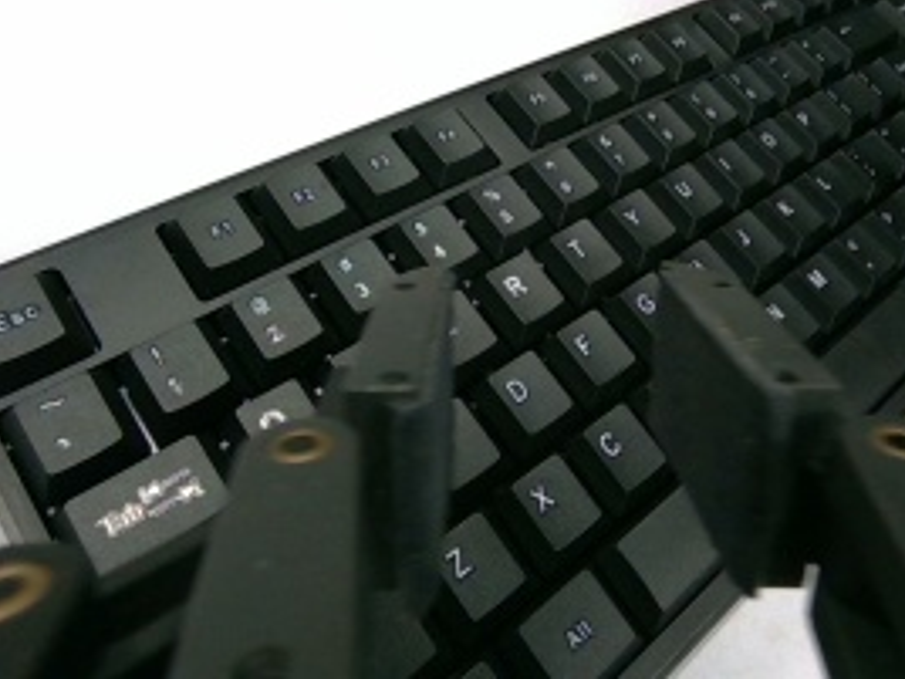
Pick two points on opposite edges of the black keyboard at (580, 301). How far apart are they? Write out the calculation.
Real size ≈ 13.4 cm
Edges: (496, 79), (705, 629)
Size in pixels = √((705 − 496)² + (629 − 79)²) = 588 px
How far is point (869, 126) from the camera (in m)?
0.226
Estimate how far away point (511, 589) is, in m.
0.125
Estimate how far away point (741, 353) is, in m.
0.081
